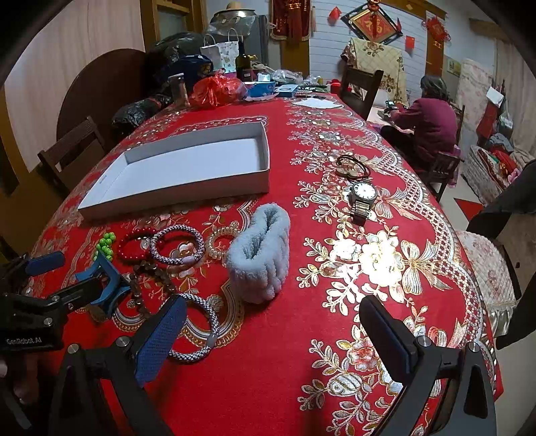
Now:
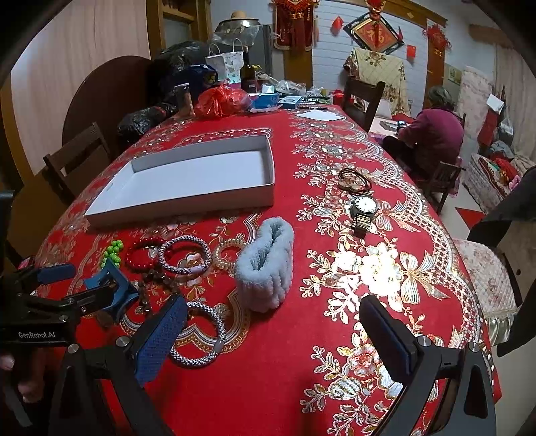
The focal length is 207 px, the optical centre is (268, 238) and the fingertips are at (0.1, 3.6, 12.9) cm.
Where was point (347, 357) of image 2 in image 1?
[347, 351]
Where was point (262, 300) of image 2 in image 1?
[256, 291]
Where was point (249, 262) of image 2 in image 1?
[241, 251]
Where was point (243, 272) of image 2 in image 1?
[236, 261]
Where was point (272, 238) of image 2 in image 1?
[267, 226]
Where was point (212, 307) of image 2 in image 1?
[204, 299]
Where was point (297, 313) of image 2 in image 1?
[294, 304]
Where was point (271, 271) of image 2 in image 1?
[266, 260]
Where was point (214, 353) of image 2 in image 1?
[208, 348]
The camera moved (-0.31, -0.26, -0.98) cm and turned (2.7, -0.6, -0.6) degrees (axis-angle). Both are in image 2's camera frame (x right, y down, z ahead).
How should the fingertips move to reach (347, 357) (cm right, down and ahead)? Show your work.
Same point in image 1: (347, 351)
Lens distortion: too large to triangulate
Estimated depth ≈ 14.0 cm
Right of the camera ≈ 6.4 cm
Down from the camera ≈ 9.8 cm
Offset = (right, down, depth) - fingertips = (6.4, 9.8, 14.0) - (0.1, 3.6, 12.9) = (6.3, 6.2, 1.1) cm
Between the fingers? no
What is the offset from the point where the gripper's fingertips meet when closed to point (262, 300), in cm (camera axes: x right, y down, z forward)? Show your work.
Same point in image 1: (256, 291)
Lens distortion: small
With the camera's turn undone = (256, 291) rotated by (-2.7, 0.6, 0.6) degrees = (257, 301)
Parallax in x = 257 - 262 = -5 px, too small to triangulate
Estimated depth ≈ 15.7 cm
Right of the camera ≈ -0.5 cm
Down from the camera ≈ 4.9 cm
Offset = (right, down, depth) - fingertips = (-0.5, 4.9, 15.7) - (0.1, 3.6, 12.9) = (-0.6, 1.3, 2.8) cm
Between the fingers? no
